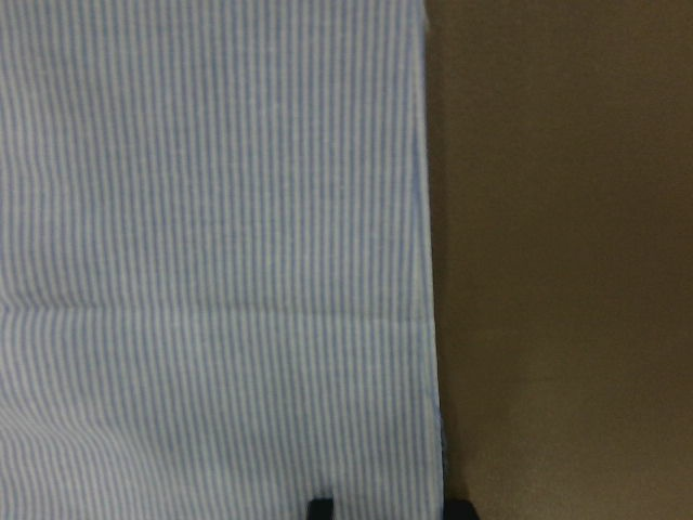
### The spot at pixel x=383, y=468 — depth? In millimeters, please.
I'd say 145 mm.

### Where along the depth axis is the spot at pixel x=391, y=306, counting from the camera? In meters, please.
The camera is 0.134 m from the spot at pixel x=391, y=306.

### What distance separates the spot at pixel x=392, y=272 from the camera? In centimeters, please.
It's about 13.1 cm away.

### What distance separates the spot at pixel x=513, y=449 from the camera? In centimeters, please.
The spot at pixel x=513, y=449 sits about 14.5 cm away.

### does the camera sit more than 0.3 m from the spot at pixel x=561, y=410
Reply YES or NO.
NO.

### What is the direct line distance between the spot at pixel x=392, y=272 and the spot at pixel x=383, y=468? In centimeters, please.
Close to 5.9 cm.

